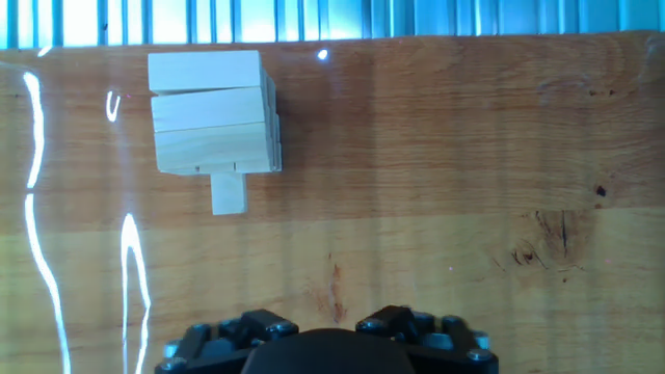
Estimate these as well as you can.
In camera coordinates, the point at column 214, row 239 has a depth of 16.5 inches.
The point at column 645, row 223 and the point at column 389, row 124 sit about 9.9 inches from each other.
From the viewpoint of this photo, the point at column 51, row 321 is 16.1 inches away.
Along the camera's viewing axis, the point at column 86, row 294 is 16.2 inches out.
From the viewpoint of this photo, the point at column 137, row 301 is 16.3 inches away.
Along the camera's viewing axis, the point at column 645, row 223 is 17.0 inches out.
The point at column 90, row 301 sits 16.2 inches from the camera.
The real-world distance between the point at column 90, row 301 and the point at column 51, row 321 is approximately 1.5 inches.
